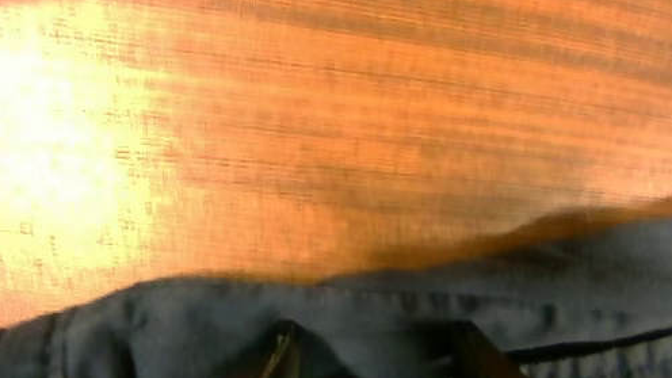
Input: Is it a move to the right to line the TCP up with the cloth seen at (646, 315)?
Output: Yes.
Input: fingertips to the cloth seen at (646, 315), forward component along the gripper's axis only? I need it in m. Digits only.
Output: 0.026
